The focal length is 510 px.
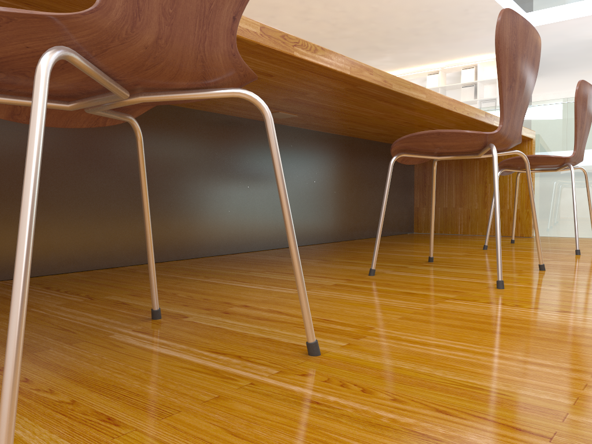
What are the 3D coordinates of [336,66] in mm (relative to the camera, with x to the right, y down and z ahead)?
(106, -411, 1354)

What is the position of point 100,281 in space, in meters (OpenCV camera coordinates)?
(-0.53, 0.16, 1.38)

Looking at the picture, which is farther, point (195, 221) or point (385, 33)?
point (385, 33)

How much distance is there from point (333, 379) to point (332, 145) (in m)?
2.09

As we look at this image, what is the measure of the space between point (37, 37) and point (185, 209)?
4.65 ft

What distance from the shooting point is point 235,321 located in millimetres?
922

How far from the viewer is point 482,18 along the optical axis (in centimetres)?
732

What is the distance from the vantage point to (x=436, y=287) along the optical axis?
4.16 feet

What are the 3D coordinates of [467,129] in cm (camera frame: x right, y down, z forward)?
(83, -45, 248)

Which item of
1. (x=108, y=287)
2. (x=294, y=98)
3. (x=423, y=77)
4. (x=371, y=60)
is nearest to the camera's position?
(x=108, y=287)

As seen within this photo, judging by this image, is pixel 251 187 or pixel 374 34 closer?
pixel 251 187

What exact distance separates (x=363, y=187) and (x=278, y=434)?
2.46 meters

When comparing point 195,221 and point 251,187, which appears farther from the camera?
point 251,187

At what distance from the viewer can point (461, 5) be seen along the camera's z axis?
694 centimetres

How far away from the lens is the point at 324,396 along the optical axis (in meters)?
0.56

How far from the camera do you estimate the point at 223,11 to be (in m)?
0.61

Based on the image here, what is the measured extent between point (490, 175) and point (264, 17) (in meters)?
5.54

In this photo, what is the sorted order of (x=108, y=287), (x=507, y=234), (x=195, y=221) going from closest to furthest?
(x=108, y=287)
(x=195, y=221)
(x=507, y=234)

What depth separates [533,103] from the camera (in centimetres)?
764

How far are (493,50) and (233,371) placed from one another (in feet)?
30.4

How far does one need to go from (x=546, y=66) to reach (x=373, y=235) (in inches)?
338

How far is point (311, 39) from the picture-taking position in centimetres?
840

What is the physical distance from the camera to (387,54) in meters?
8.93
